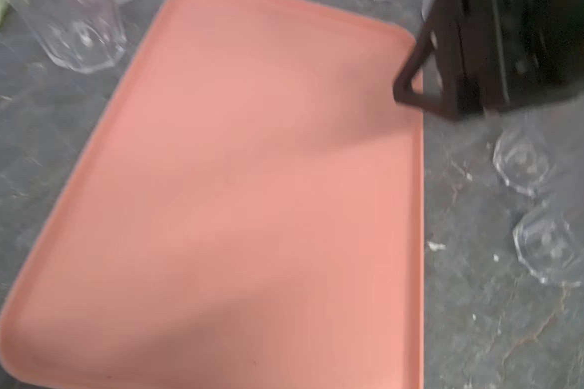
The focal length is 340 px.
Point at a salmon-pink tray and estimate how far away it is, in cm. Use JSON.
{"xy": [218, 288], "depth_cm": 24.0}
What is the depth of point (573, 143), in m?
0.367
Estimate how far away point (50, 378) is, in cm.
20.2
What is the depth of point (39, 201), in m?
0.247
